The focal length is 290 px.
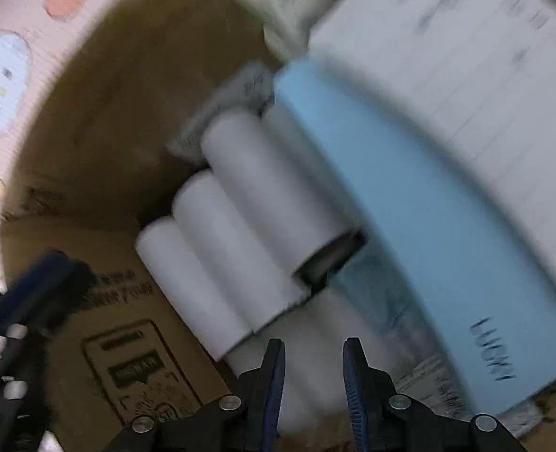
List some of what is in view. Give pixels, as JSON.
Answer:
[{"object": "blue case", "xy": [428, 235]}, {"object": "white rolls", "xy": [233, 216]}]

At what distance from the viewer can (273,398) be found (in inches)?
3.12

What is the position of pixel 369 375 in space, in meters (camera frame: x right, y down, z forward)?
(0.028, 0.047, 0.079)

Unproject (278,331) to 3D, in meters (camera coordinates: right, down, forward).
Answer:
(0.000, 0.065, 0.172)

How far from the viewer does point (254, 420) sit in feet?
0.214

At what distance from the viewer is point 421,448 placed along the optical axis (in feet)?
0.142

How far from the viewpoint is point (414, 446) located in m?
0.045

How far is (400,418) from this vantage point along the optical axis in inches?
2.22

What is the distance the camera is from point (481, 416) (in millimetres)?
50

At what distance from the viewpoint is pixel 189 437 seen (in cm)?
5.7

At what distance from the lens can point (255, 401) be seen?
0.238ft
